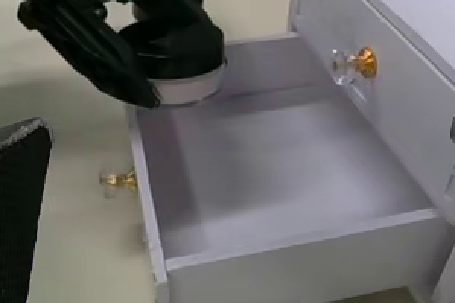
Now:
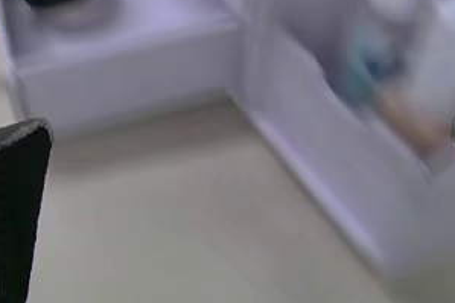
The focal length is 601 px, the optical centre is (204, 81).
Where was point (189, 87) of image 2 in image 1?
[362, 280]
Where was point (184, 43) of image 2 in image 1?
[369, 239]
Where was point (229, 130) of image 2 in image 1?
out of view
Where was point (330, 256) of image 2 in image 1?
out of view
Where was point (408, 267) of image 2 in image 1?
out of view
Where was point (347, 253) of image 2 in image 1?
out of view
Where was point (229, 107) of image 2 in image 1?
out of view
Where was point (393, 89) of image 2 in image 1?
out of view
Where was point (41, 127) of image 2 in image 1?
on the gripper
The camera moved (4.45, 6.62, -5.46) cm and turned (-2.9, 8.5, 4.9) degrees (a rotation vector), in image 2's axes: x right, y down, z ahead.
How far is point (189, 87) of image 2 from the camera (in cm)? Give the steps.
Same point in image 1: (362, 280)
Lens distortion: small
Corrected for the turn = (362, 280) rotated by (2.9, -8.5, -4.9) degrees = (282, 232)
Parallax in y = 232 - 87 = 145 px
Pixels from centre = 232 - 81 = 151 px
Depth = (focal length * move down - pixels from centre * move ahead) / parallax = (601 * 6.62 - 151 * (-5.46)) / 145 = (3978.62 - (-824.46)) / 145 = 4803.08 / 145 = 33.1 cm
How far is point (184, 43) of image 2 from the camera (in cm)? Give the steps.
Same point in image 1: (369, 239)
Lens distortion: small
Corrected for the turn = (369, 239) rotated by (2.9, -8.5, -4.9) degrees = (286, 192)
Parallax in y = 192 - 43 = 149 px
Pixels from centre = 192 - 81 = 111 px
Depth = (focal length * move down - pixels from centre * move ahead) / parallax = (601 * 6.62 - 111 * (-5.46)) / 149 = (3978.62 - (-606.06)) / 149 = 4584.68 / 149 = 30.8 cm
